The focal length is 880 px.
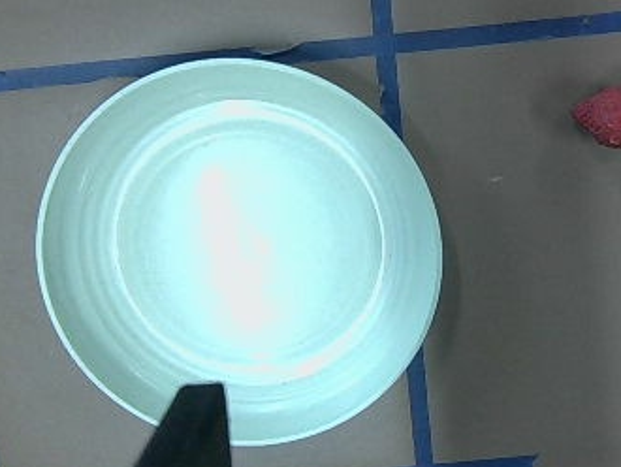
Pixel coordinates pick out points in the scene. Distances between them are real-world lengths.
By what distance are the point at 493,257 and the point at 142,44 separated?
0.208 metres

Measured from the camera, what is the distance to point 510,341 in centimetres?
46.9

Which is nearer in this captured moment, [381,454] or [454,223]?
[454,223]

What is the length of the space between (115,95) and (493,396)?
0.825ft

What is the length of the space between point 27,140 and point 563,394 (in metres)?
0.311

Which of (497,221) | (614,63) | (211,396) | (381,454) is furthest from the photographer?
(381,454)

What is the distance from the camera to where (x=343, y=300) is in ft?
1.521

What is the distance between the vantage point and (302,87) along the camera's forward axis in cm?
42.4

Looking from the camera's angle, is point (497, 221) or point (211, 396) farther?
point (497, 221)

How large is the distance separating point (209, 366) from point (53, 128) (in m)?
0.145

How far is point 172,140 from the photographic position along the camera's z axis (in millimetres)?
447

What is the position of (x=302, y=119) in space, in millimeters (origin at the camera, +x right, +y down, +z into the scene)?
(-4, -56, 435)

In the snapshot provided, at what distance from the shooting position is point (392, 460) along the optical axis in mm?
495

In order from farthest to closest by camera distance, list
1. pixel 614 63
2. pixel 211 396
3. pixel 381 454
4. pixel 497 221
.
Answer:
pixel 381 454, pixel 497 221, pixel 614 63, pixel 211 396

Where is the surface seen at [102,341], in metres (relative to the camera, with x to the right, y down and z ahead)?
(-0.105, 0.055, 0.473)

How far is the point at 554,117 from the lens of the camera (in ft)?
1.422

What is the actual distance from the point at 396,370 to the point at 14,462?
0.722 ft

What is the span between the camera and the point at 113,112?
43.4cm

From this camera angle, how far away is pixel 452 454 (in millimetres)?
491

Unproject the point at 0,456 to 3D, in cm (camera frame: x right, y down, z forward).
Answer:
(-16.8, 12.2, 51.5)

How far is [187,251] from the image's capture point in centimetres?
46.5

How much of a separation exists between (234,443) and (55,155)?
0.174 m

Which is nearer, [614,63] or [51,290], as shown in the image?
[614,63]
